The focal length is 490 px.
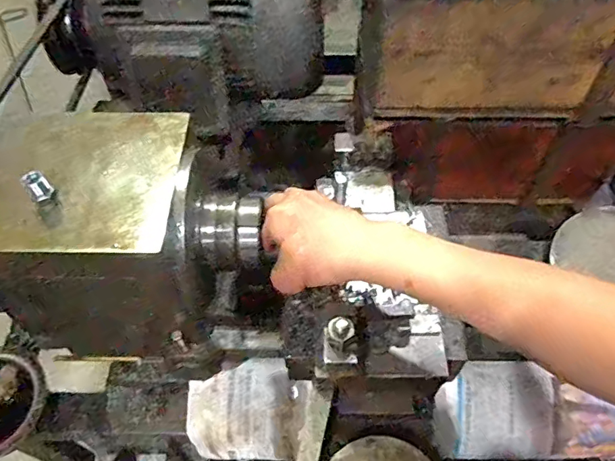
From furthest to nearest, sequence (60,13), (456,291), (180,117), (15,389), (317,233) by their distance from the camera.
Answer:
(60,13) > (15,389) > (180,117) > (317,233) > (456,291)

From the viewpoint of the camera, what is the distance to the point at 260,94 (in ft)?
2.192

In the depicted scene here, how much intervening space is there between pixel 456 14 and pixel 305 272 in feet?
1.120

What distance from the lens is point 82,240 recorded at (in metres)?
0.375

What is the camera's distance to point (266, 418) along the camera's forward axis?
578mm

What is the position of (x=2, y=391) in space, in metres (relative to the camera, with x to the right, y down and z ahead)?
(-0.356, 0.188, 0.562)

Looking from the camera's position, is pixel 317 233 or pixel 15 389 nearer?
pixel 317 233

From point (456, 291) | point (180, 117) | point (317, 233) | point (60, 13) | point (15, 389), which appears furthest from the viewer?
point (60, 13)

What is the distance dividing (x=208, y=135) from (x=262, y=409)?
1.164 feet

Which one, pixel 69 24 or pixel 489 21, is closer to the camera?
pixel 489 21

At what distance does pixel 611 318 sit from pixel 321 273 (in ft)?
0.627

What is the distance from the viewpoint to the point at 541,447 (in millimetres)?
551

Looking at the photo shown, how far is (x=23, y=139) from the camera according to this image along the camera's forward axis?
44.4 centimetres

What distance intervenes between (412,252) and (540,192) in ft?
1.567

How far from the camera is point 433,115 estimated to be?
63.4cm

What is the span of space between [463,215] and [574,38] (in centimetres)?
30.1

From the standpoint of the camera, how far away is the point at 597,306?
0.291 meters

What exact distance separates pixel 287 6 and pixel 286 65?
6.9 cm

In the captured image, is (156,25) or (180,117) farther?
(156,25)

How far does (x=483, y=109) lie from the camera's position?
2.058 ft

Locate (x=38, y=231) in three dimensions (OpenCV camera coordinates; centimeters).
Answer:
(-20.7, 0.2, 37.7)

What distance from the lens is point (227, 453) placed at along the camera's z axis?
1.937 ft

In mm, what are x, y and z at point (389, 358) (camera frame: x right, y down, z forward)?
(71, 112, 421)
